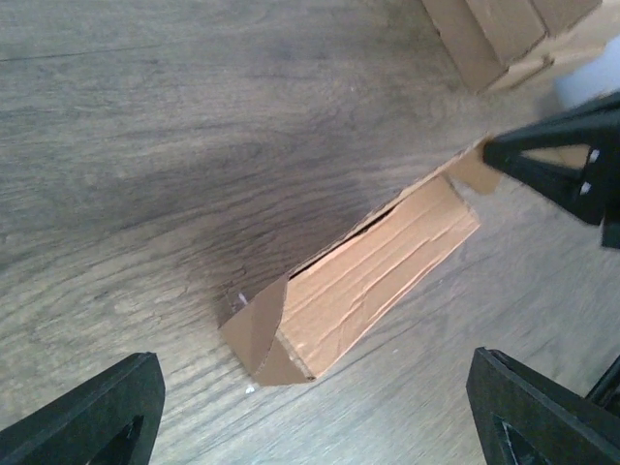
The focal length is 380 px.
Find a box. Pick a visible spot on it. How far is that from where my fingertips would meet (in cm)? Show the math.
Where the fingertips would meet: pixel (316, 374), depth ≈ 9.5 cm
Box: pixel (306, 319), depth ≈ 19.7 cm
Forward = object depth - fingertip depth = 19.7 - 9.5 = 10.2 cm
Right of the fingertips ≈ -0.4 cm
Down from the fingertips ≈ 0.9 cm
Straight-line distance = √(forward² + right² + down²) = √(10.2² + (-0.4)² + 0.9²) = 10.2 cm
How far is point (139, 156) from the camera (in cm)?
27.8
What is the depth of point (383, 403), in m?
0.313
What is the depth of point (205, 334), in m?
0.265
